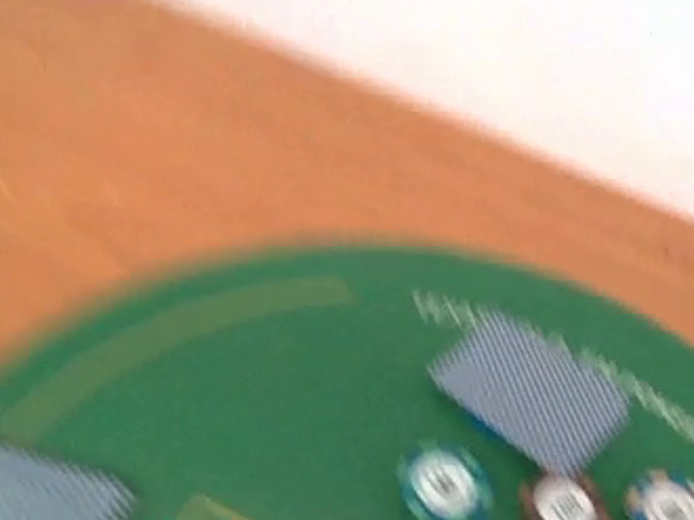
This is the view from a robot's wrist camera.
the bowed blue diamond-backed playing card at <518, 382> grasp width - 8.9 cm
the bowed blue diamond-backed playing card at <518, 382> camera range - 42.1 cm
